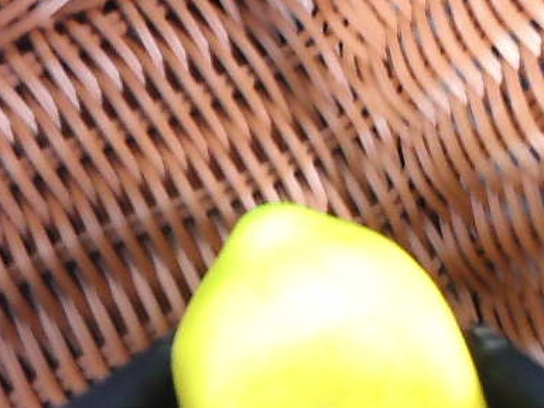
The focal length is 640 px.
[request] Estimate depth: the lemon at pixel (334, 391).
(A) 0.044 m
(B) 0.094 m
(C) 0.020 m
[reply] B
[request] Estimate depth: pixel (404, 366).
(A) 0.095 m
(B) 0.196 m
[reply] A
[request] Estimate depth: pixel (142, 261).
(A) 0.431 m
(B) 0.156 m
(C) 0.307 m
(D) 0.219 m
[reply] B
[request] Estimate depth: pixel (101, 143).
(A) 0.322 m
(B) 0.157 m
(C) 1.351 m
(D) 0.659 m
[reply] B
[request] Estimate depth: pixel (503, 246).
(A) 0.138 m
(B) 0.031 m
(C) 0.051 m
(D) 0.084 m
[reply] A
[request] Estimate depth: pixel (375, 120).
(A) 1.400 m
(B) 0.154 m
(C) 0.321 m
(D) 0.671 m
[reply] B
